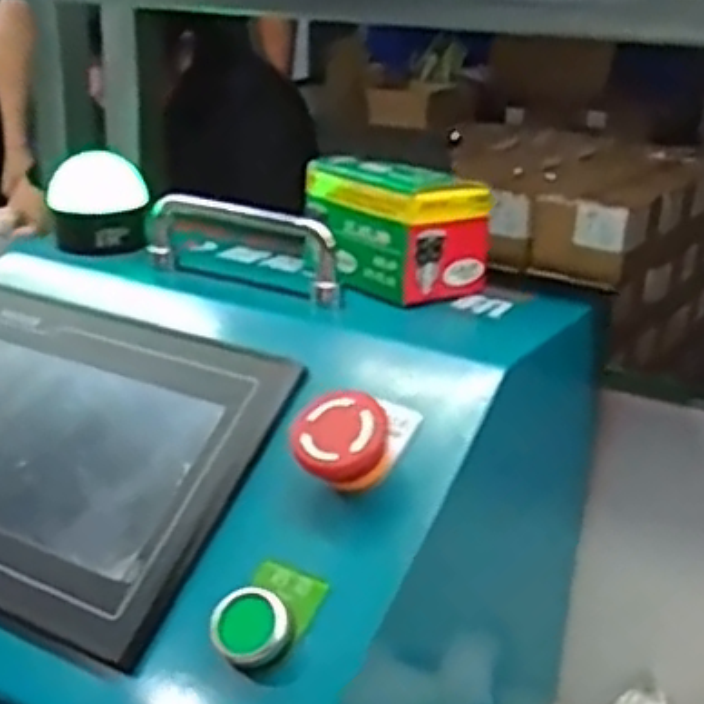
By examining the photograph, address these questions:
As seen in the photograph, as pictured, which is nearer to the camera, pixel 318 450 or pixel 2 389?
pixel 318 450

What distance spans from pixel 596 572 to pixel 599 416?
0.309 ft

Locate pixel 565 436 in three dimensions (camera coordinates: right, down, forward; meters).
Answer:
(0.114, 0.047, 0.559)

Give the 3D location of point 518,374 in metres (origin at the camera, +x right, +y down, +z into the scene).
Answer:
(0.085, 0.013, 0.534)

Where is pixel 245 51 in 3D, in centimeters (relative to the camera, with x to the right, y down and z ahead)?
(-17.3, -47.8, 171.8)

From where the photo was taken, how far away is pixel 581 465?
0.568 m

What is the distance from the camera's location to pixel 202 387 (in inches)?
17.94

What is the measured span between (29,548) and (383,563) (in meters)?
0.152

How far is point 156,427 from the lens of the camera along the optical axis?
0.449m

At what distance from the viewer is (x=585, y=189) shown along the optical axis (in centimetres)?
239.5

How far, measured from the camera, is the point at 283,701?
0.362m

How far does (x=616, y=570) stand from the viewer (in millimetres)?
579

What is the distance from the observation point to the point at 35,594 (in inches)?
16.28

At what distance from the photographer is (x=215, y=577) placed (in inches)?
15.60

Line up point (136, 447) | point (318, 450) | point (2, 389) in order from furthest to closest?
point (2, 389), point (136, 447), point (318, 450)

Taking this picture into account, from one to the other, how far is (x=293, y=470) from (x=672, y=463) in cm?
24.4

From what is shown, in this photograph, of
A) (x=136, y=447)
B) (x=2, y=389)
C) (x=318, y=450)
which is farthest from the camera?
(x=2, y=389)

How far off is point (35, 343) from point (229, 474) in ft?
0.477

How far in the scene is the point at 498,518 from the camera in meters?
0.578

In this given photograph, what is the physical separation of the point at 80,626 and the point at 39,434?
0.106 metres

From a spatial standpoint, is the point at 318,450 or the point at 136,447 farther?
the point at 136,447

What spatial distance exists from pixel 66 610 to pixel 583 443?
11.50 inches
